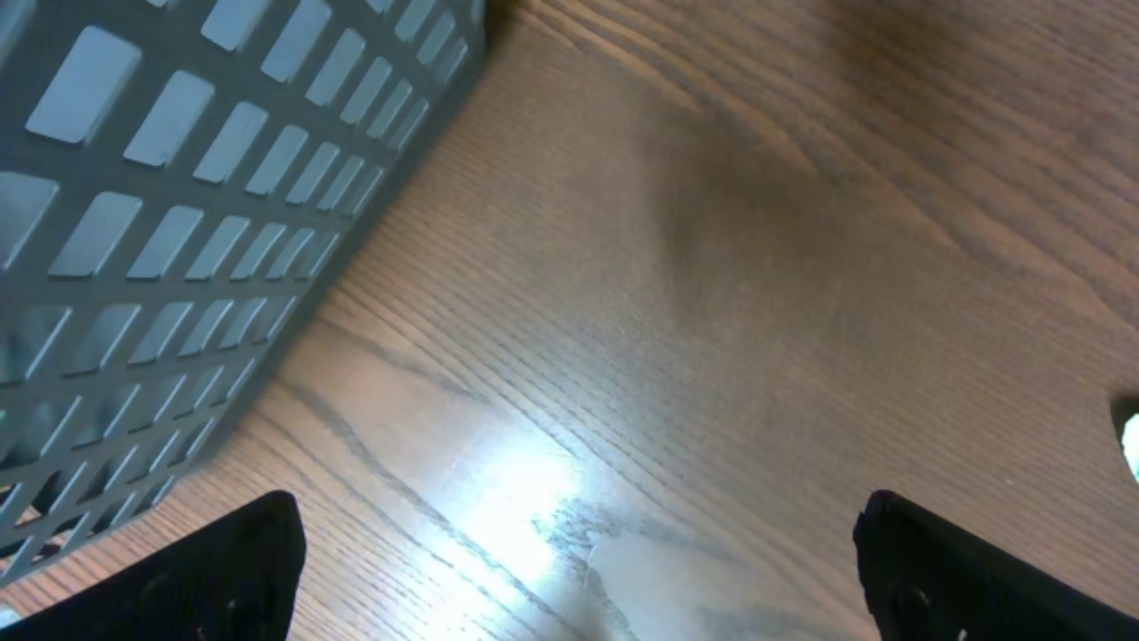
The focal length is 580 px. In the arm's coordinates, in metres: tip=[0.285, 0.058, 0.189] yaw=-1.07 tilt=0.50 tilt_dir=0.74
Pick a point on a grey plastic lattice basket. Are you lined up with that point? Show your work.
Grey plastic lattice basket: at (219, 123)
Where the gripper would land: (621, 400)
Offset right in the image ≈ -0.108 m
Offset up in the image ≈ 0.090 m
Image right, in the arm's axes = (cos(yaw), sin(yaw)) = (cos(-1.07), sin(-1.07)) = (0.480, -0.877)
Image up, in the arm's axes = (-sin(yaw), cos(yaw)) = (0.877, 0.480)
Move = offset right × image right + offset up × image up = -0.108 × (0.480, -0.877) + 0.090 × (0.877, 0.480) = (0.027, 0.138) m
New position = tip + move = (0.285, 0.058) + (0.027, 0.138) = (0.312, 0.196) m
Length of the move = √(0.027² + 0.138²) = 0.141 m
Lined up (within 0.02 m)? 0.141 ≥ 0.02, so no
